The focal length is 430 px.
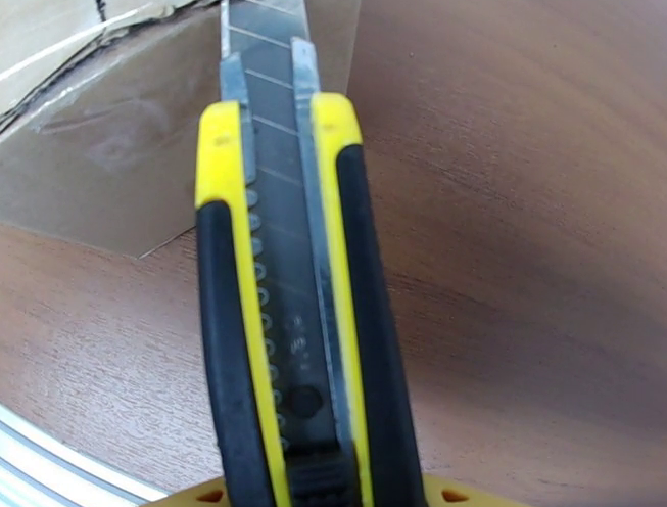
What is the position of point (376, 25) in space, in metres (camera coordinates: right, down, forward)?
(0.029, -0.157, 0.264)

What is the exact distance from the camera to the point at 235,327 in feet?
0.204

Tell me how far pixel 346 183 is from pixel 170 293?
0.613 feet

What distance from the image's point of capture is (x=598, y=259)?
0.257m

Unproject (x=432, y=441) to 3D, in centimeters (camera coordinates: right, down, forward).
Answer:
(5.8, 10.9, 23.0)

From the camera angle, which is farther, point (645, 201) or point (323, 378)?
point (645, 201)

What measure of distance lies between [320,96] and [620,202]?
0.292 m

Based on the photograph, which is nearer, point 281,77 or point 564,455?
point 281,77

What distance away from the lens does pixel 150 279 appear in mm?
227

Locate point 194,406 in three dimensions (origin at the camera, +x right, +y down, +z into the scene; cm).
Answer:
(-7.8, 8.4, 22.0)

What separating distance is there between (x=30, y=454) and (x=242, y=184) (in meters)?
0.272

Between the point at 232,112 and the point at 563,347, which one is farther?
the point at 563,347

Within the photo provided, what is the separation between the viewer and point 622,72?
288 mm

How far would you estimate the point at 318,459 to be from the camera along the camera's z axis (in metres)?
0.060

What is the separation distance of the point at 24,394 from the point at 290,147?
0.259 meters

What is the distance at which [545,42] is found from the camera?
0.280 m

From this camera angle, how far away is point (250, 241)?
67 millimetres

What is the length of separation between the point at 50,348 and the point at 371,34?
0.949 ft

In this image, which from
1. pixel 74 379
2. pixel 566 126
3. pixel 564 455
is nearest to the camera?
pixel 74 379

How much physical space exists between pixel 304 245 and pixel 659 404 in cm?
34.4

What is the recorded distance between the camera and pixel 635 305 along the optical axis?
256mm

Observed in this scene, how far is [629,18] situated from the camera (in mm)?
304

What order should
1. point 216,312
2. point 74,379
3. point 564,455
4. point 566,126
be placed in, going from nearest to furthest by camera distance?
point 216,312 < point 74,379 < point 564,455 < point 566,126
